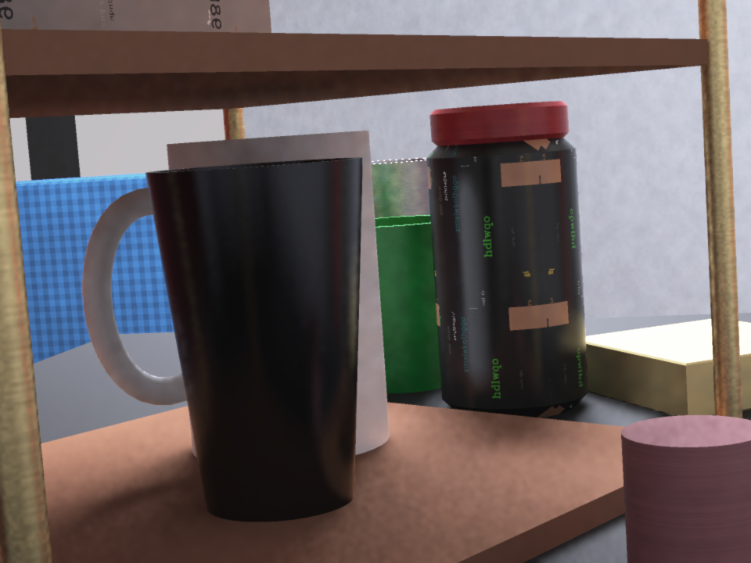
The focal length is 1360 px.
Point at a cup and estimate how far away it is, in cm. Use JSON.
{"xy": [267, 328], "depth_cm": 39.4}
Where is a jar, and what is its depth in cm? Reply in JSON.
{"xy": [508, 259], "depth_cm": 54.8}
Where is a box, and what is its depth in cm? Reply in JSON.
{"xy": [662, 367], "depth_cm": 55.1}
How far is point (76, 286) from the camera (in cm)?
191.0
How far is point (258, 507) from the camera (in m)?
0.406
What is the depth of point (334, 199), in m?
0.398
